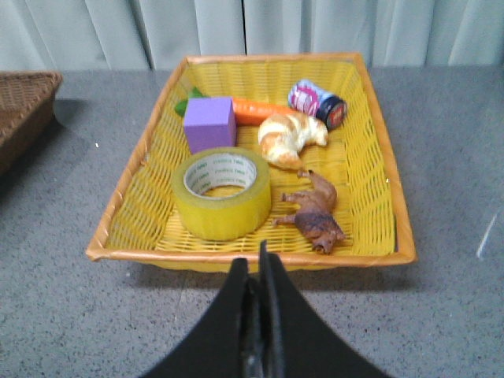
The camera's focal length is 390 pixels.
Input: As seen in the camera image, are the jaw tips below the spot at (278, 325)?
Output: No.
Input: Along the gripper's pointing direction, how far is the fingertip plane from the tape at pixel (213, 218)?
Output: Approx. 26.0 centimeters.
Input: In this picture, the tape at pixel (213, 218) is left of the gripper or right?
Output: Left.
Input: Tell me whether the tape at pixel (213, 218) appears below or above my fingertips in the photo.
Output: Above.
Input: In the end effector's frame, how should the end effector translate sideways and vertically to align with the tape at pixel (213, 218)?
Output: Left by 4.2 centimeters / down by 10.6 centimeters.
